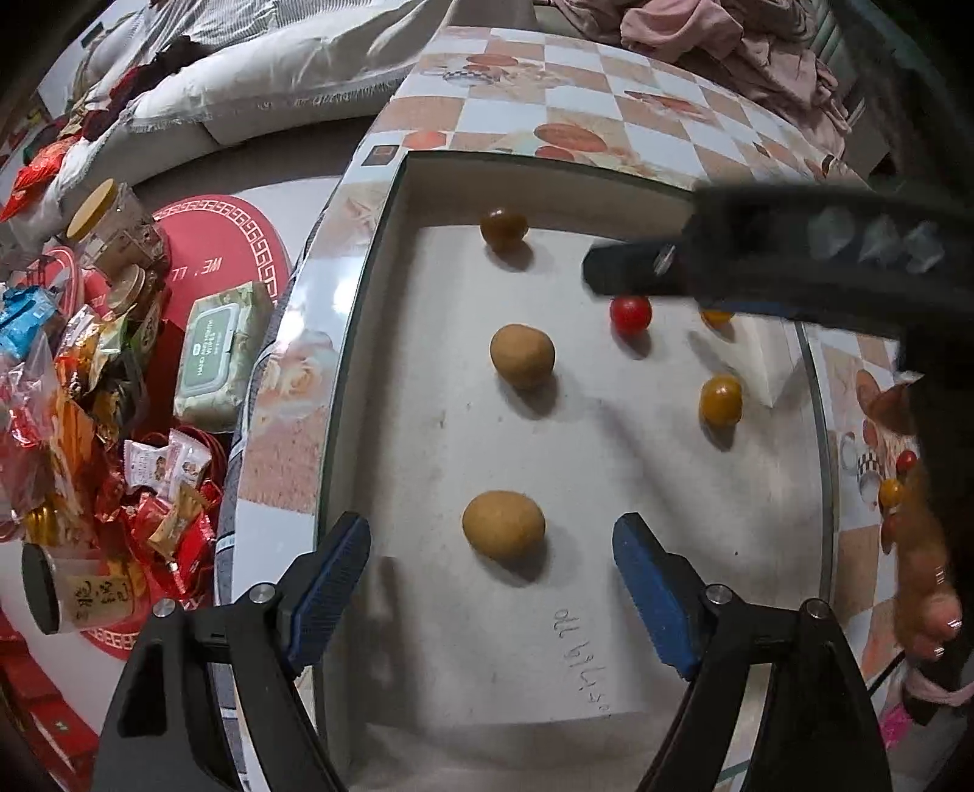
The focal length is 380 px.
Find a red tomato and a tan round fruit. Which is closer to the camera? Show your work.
Red tomato: at (630, 314), depth ≈ 15.2 cm
Tan round fruit: at (502, 523), depth ≈ 12.0 cm
Depths: 12.0 < 15.2
Closer to the camera: tan round fruit
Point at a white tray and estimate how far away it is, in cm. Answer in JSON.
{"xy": [464, 688], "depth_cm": 11.9}
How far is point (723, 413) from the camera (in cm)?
14.1
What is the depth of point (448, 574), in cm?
13.2
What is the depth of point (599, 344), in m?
0.16
